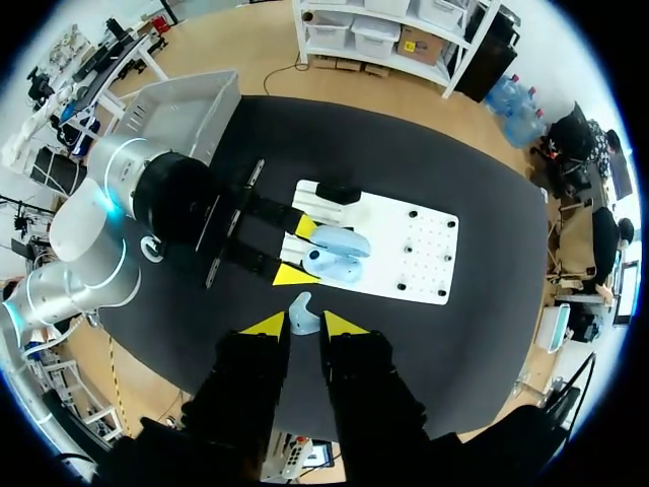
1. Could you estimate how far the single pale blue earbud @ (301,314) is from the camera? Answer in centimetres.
Close to 10.4 centimetres.
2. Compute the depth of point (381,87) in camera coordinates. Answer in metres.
That's 1.220 metres.
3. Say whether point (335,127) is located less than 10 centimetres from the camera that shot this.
no
